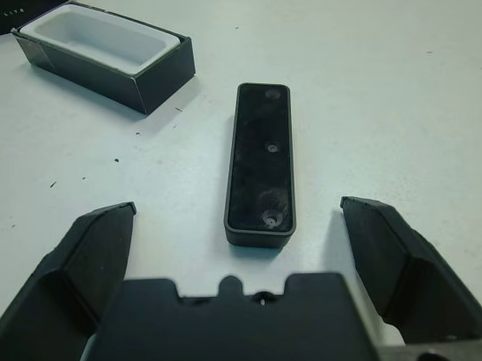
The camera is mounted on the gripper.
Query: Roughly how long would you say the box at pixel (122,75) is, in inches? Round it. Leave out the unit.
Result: 4
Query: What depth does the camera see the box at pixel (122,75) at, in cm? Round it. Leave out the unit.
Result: 13
